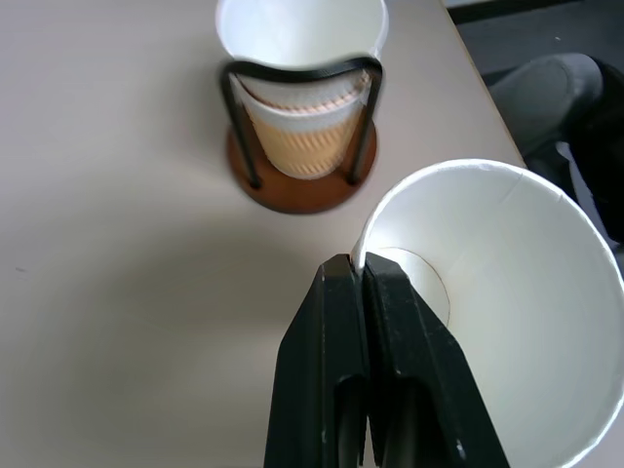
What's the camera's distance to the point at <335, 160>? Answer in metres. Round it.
about 0.24 metres
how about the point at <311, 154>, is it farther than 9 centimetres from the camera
yes
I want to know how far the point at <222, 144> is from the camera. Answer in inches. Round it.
about 11 inches
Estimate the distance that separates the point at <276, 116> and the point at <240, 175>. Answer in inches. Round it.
about 4 inches
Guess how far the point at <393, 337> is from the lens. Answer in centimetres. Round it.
about 6 centimetres
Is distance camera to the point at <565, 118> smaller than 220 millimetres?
no
